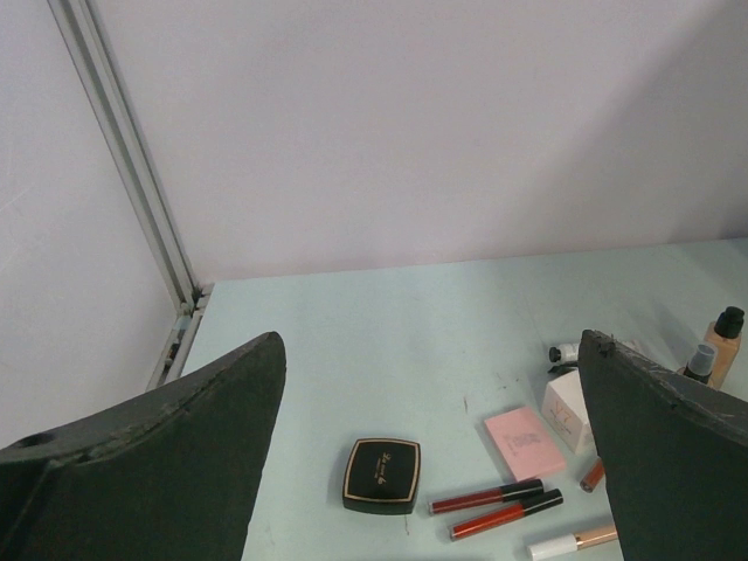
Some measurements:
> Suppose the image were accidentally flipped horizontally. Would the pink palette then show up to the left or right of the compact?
left
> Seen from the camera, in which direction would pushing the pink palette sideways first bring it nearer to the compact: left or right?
left
